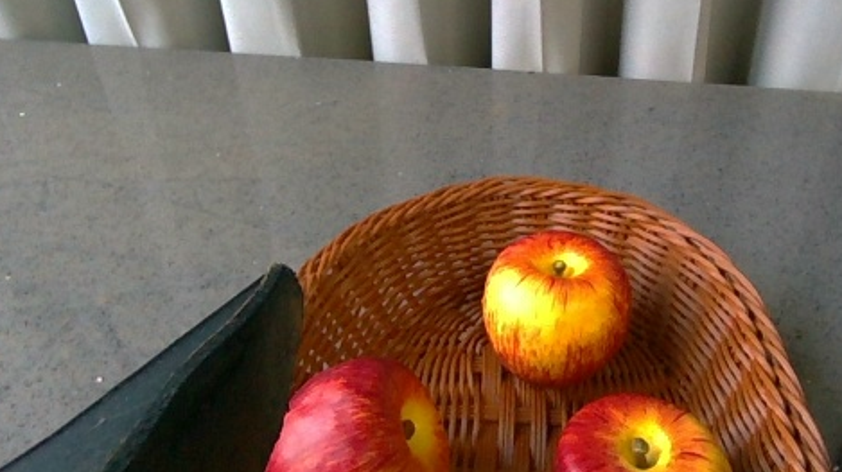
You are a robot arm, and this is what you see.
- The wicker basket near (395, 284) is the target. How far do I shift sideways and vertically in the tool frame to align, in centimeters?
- 7.7 centimeters left, 19.9 centimeters down
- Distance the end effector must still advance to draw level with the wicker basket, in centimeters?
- 22.9 centimeters
